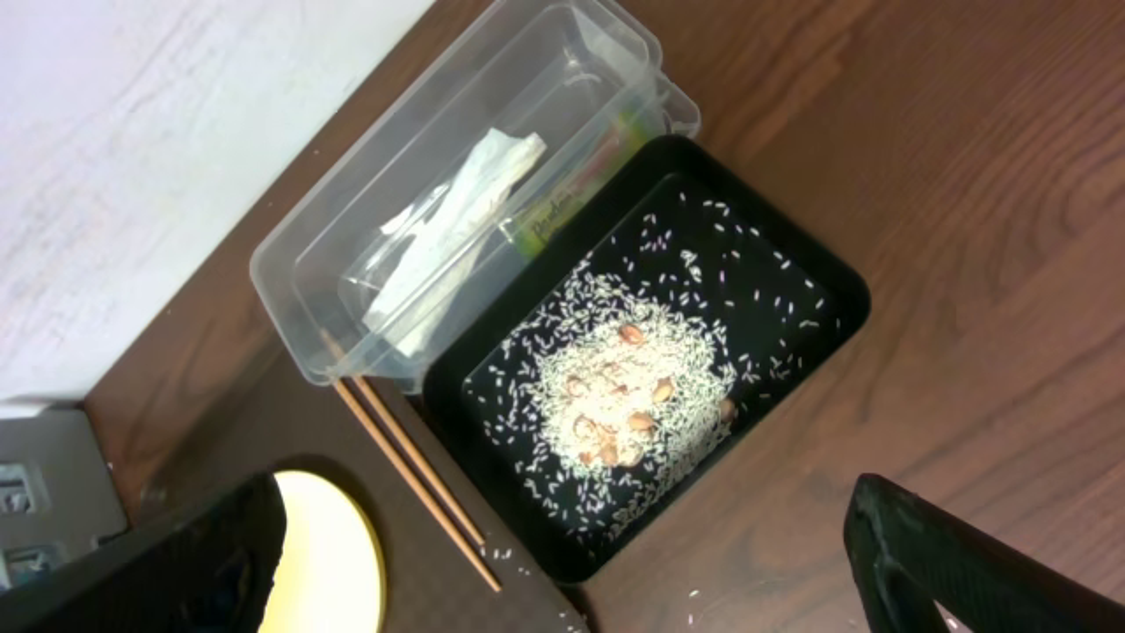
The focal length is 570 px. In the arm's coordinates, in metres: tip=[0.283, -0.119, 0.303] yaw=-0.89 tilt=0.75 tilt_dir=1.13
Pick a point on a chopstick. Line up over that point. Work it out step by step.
Chopstick: at (447, 528)
Going straight down, the gripper lands at: (731, 468)
Error right in the image ≈ -0.211 m
Error up in the image ≈ -0.049 m
Image right, in the arm's axes = (cos(yaw), sin(yaw)) = (cos(-0.89), sin(-0.89)) = (0.629, -0.777)
Image up, in the arm's axes = (-sin(yaw), cos(yaw)) = (0.777, 0.629)
Move = error right · image right + error up · image up = -0.211 · (0.629, -0.777) + (-0.049) · (0.777, 0.629) = (-0.171, 0.133) m
Goal = tip + move = (0.283, -0.119) + (-0.171, 0.133) = (0.112, 0.014) m
Distance to move = √((-0.171)² + 0.133²) = 0.217 m
Lined up before moving (within 0.02 m)? 0.217 ≥ 0.02, so no
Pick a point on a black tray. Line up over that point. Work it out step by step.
Black tray: at (786, 273)
Going straight down, the gripper lands at: (731, 468)
Error right in the image ≈ 0.043 m
Error up in the image ≈ 0.129 m
Image right, in the arm's axes = (cos(yaw), sin(yaw)) = (cos(-0.89), sin(-0.89)) = (0.629, -0.777)
Image up, in the arm's axes = (-sin(yaw), cos(yaw)) = (0.777, 0.629)
Move = error right · image right + error up · image up = 0.043 · (0.629, -0.777) + 0.129 · (0.777, 0.629) = (0.127, 0.048) m
Goal = tip + move = (0.283, -0.119) + (0.127, 0.048) = (0.410, -0.071) m
Distance to move = √(0.127² + 0.048²) = 0.136 m
Lined up before moving (within 0.02 m)? 0.136 ≥ 0.02, so no
